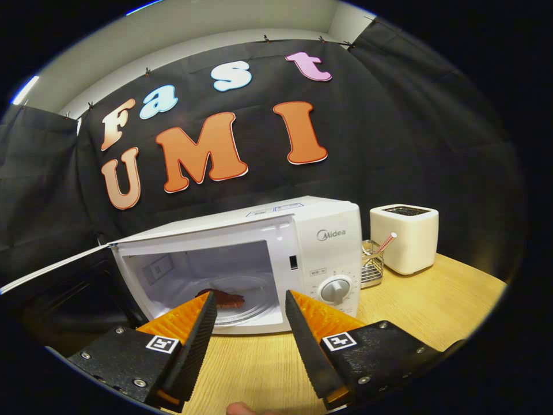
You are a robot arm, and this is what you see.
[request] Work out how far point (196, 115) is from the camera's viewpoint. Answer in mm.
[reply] 599 mm
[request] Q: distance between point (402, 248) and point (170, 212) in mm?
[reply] 782 mm
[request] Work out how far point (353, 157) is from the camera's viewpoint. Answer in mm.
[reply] 638 mm
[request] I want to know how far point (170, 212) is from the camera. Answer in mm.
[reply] 639 mm
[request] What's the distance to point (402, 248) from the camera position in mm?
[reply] 339 mm
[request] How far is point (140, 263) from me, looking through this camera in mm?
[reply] 290 mm
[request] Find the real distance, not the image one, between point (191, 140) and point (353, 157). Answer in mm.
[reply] 629 mm
